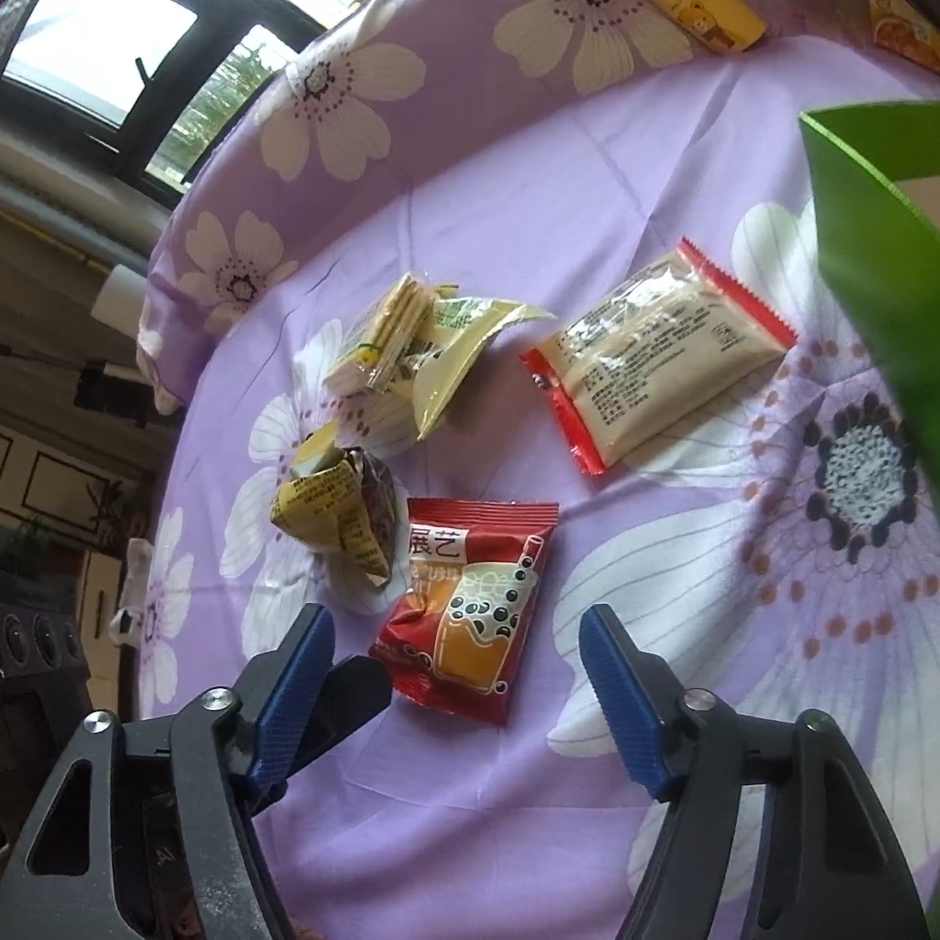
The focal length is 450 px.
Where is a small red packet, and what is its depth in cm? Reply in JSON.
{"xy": [449, 644], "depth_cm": 14.8}
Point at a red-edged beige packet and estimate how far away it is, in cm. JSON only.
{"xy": [682, 331], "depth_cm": 13.8}
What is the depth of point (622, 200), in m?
0.189
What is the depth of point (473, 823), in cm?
13.2
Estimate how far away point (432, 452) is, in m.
0.216
